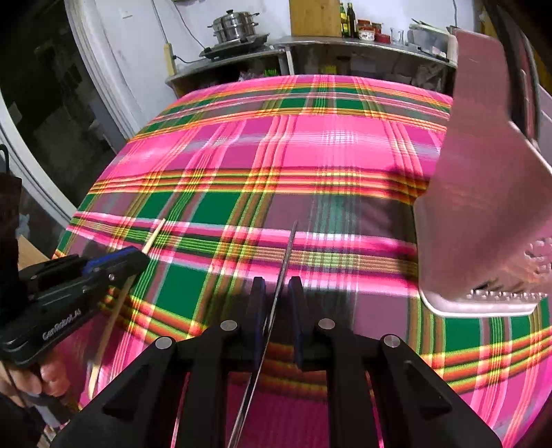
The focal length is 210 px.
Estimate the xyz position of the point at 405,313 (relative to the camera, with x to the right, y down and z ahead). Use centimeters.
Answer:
(7.8, 4.9, 10.3)

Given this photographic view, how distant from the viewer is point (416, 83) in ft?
2.812

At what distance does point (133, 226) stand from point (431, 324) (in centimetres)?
26.9

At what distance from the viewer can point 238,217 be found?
0.167m

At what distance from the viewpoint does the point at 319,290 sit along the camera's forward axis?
0.402 ft

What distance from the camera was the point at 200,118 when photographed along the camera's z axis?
30.6 cm

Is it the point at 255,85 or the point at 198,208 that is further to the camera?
the point at 255,85

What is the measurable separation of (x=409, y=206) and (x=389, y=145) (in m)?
0.081

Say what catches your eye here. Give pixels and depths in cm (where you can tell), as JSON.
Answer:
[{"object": "pink utensil basket", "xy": [483, 207]}, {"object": "dark metal chopstick", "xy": [288, 248], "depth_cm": 14.1}]

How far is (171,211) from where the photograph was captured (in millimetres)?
187

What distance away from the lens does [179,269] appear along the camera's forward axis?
15.0cm

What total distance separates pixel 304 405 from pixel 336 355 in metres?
0.058

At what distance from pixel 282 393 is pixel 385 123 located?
0.284 meters

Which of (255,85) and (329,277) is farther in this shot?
(255,85)

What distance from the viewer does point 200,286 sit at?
140 millimetres

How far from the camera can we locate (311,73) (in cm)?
105.1

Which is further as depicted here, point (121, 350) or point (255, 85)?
point (255, 85)

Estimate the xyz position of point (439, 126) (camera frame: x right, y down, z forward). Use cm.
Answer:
(22.8, -14.7, 20.1)
